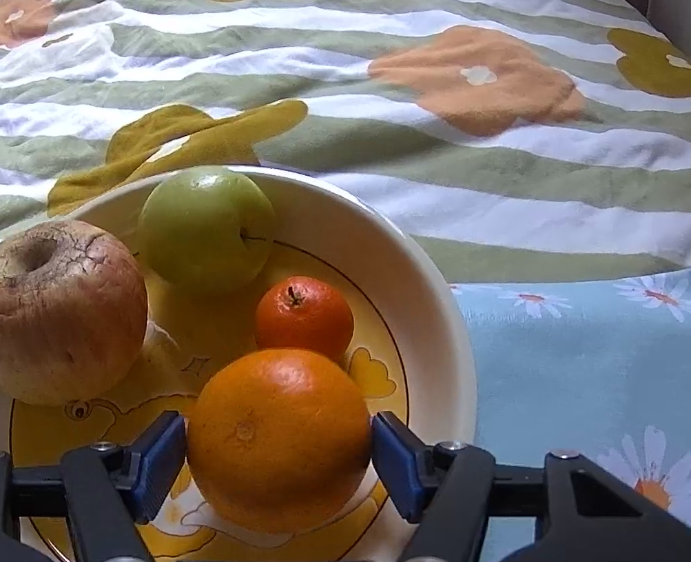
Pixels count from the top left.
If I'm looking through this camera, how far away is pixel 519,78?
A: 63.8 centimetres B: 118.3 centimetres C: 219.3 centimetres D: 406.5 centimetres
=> A: 63.8 centimetres
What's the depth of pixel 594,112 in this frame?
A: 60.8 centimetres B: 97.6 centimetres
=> A: 60.8 centimetres
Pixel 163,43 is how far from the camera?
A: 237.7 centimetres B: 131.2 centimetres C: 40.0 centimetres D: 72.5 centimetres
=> D: 72.5 centimetres
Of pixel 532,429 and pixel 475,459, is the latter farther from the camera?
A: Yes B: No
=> B: No
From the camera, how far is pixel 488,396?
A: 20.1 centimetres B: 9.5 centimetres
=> A: 20.1 centimetres
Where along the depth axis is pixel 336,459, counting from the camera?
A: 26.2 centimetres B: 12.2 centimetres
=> B: 12.2 centimetres
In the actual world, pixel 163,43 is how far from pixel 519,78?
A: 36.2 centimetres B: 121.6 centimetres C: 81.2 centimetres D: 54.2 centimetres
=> D: 54.2 centimetres
